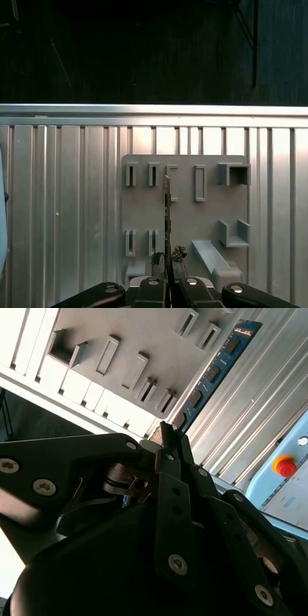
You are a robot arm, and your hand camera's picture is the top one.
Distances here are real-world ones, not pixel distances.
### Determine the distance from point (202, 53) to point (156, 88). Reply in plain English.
I get 1.0 feet.

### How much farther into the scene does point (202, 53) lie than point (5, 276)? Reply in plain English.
Roughly 2.8 feet.

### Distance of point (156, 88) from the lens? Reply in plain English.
Point (156, 88) sits about 4.1 feet away.

